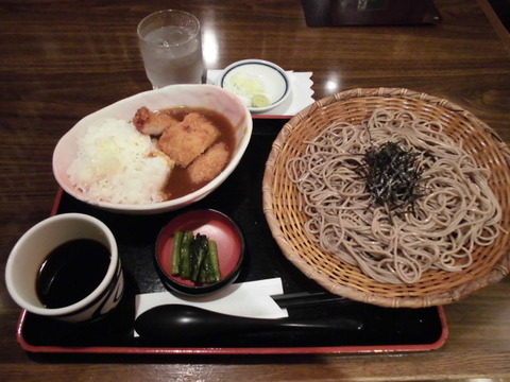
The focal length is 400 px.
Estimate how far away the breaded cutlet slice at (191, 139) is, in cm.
44.1
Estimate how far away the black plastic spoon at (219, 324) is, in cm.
34.8
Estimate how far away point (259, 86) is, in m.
0.55
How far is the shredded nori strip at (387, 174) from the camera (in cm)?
43.3
